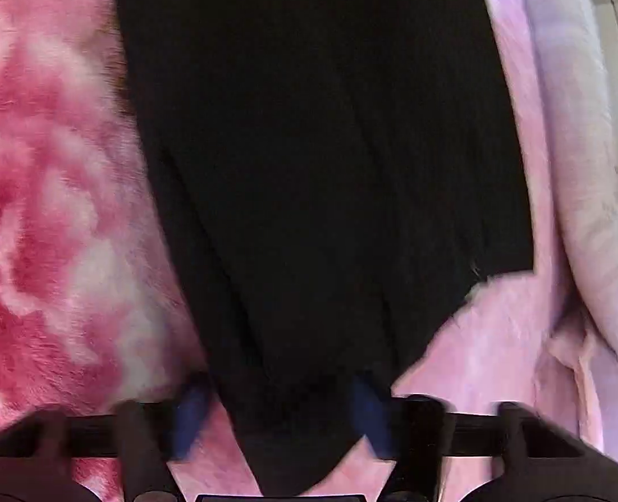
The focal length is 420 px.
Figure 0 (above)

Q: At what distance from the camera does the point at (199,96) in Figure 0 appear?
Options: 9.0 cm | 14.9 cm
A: 14.9 cm
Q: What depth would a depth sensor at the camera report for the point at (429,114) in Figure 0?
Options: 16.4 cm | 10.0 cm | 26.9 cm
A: 26.9 cm
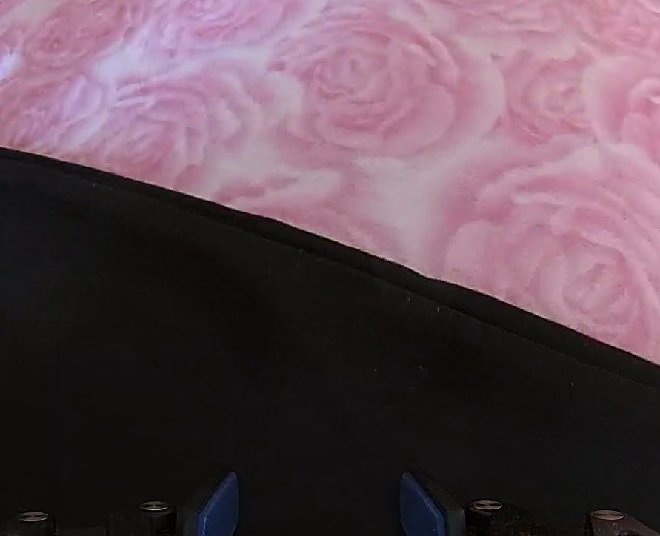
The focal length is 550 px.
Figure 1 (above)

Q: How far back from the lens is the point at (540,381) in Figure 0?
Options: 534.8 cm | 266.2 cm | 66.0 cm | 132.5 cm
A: 66.0 cm
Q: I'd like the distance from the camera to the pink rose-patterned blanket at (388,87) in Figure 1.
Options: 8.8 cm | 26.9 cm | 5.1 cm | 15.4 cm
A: 26.9 cm
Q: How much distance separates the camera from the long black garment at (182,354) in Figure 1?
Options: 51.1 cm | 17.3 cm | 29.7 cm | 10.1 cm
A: 17.3 cm
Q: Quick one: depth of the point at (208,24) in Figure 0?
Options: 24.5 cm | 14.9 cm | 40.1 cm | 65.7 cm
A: 14.9 cm
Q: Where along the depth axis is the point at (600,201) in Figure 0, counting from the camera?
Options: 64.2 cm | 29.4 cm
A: 64.2 cm
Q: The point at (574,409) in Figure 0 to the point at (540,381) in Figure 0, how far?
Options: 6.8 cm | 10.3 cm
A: 10.3 cm
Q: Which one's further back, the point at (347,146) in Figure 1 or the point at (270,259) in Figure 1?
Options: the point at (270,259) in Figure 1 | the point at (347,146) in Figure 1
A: the point at (347,146) in Figure 1
